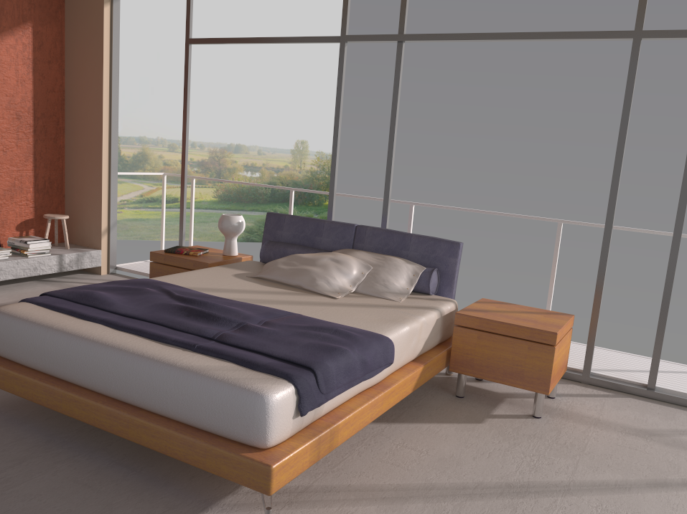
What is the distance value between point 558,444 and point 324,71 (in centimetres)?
2259

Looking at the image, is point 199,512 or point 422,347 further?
point 422,347

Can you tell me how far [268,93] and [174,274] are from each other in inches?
807

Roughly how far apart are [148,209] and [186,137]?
1785 centimetres

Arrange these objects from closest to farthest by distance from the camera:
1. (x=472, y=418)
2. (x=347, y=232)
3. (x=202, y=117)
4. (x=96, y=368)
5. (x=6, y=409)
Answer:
(x=96, y=368) < (x=6, y=409) < (x=472, y=418) < (x=347, y=232) < (x=202, y=117)

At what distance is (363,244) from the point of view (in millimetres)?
4794

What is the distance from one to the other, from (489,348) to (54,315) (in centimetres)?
247

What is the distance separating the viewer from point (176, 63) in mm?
22568

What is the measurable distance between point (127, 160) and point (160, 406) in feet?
70.1

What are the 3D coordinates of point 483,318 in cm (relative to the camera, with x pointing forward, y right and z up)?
(390, 86, -38)

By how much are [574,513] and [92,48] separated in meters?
6.05

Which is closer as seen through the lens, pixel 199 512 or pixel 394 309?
pixel 199 512

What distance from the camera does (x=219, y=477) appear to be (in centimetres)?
290

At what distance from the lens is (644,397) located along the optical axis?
14.3 ft

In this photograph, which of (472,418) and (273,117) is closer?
(472,418)

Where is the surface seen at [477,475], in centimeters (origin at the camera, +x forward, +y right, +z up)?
(309, 65, -107)

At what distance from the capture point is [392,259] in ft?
14.6

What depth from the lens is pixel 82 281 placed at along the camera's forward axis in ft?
21.1

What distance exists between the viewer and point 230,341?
9.69 ft

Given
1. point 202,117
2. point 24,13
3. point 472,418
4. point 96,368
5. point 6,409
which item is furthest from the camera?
point 202,117

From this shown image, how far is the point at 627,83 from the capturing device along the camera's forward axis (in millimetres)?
4187

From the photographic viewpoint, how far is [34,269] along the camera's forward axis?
19.9ft

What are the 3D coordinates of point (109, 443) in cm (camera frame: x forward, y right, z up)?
(314, -115, -92)
